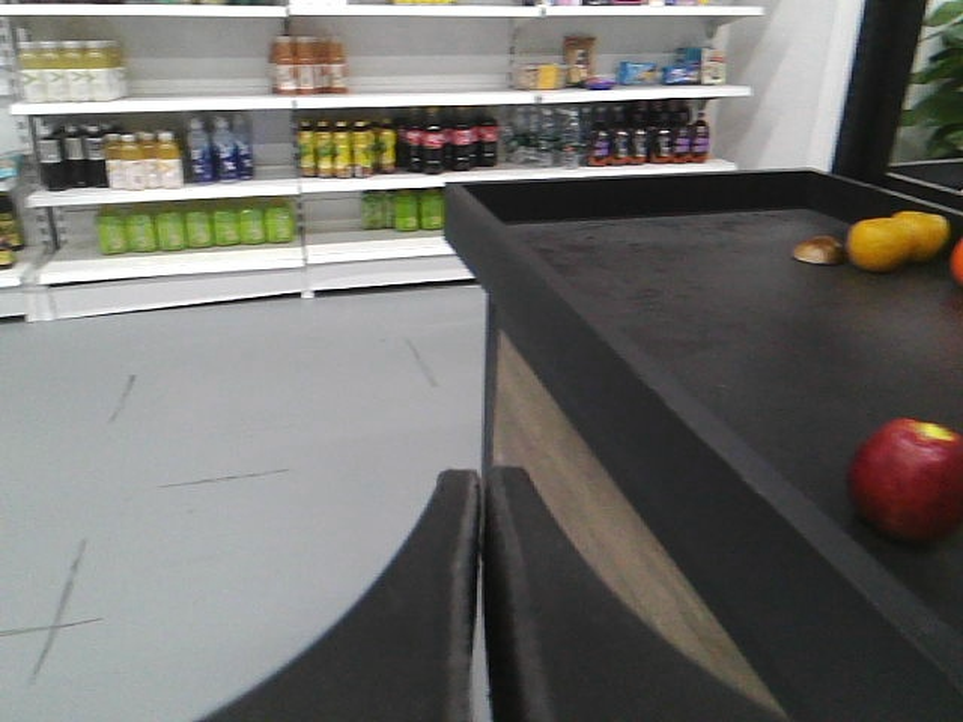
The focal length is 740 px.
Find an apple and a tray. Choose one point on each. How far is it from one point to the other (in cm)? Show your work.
Apple: at (908, 467), depth ≈ 50.1 cm
Tray: at (724, 369), depth ≈ 77.6 cm
Gap across the image ≈ 6.2 cm
Depth gap = 77.6 − 50.1 = 27.5 cm
Distance = √(gap across the image² + depth gap²) = √(6.2² + 27.5²) = 28.2 cm
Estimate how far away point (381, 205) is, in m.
3.063
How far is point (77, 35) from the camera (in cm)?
262.8
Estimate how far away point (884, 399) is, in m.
0.723
